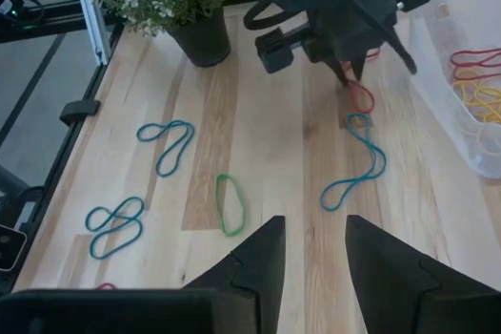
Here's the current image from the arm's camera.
Looking at the image, how far left or right of the fingertips is the potted plant located at x=189, y=18?
[1] right: 13.0 centimeters
[2] left: 13.0 centimeters
-> [2] left: 13.0 centimeters
From the wrist camera's point of view, how high or low is the potted plant located at x=189, y=18 relative to the gripper's aim?
[1] down: 10.0 centimeters
[2] up: 10.0 centimeters
-> [2] up: 10.0 centimeters
How far in front of the tool tip does the potted plant located at x=189, y=18 sit along the gripper's axis, ignoring sideways offset?
[1] 55.8 centimeters
[2] 18.2 centimeters
[3] 10.4 centimeters
[4] 31.9 centimeters
-> [4] 31.9 centimeters
